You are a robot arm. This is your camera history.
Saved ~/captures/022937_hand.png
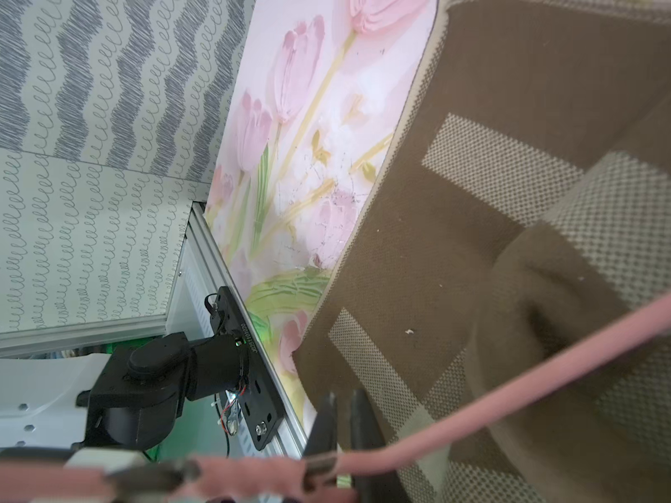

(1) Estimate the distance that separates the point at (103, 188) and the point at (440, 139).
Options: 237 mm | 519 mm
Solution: 519 mm
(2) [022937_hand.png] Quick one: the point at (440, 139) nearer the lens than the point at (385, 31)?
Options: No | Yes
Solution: Yes
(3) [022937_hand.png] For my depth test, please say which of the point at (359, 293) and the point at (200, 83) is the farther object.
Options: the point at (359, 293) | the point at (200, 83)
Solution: the point at (200, 83)
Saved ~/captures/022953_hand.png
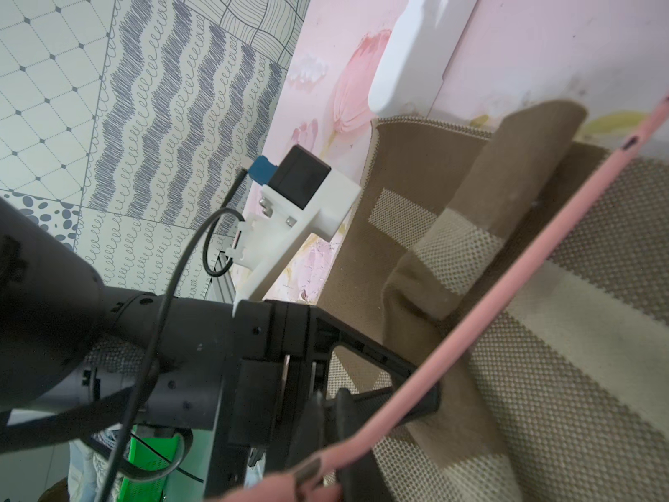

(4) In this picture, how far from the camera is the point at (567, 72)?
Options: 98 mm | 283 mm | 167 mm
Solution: 167 mm
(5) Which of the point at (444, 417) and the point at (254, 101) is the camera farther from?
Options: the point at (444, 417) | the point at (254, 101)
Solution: the point at (254, 101)
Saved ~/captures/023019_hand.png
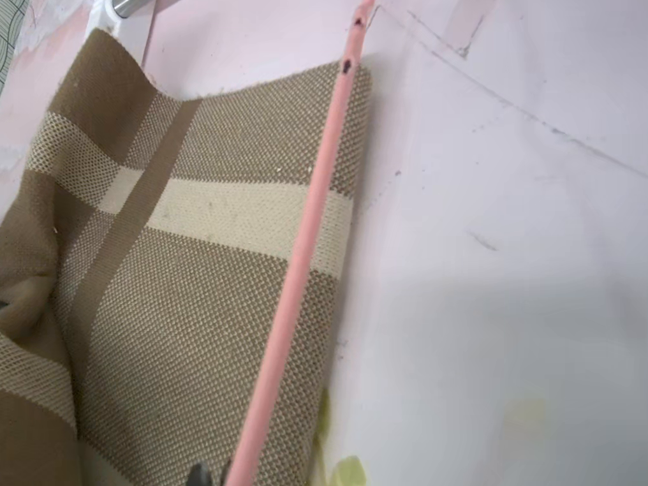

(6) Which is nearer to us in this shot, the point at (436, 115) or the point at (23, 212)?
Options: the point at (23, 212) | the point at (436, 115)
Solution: the point at (436, 115)
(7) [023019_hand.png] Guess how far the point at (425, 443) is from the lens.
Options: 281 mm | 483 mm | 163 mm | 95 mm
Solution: 163 mm
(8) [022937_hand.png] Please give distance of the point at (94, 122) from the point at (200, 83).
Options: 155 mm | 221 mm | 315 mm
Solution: 155 mm
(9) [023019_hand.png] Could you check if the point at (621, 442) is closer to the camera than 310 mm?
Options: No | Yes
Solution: Yes
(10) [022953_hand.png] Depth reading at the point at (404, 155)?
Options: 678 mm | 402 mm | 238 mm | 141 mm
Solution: 238 mm
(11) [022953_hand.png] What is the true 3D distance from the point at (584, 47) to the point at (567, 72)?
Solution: 13 mm
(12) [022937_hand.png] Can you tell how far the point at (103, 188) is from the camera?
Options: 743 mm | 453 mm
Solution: 453 mm
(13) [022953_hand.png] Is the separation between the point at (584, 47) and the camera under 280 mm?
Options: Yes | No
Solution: Yes
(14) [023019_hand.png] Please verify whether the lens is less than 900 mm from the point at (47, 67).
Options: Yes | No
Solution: Yes
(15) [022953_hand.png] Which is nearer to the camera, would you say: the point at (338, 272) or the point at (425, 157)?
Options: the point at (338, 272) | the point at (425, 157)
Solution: the point at (425, 157)
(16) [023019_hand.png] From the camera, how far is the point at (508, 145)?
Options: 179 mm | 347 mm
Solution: 179 mm
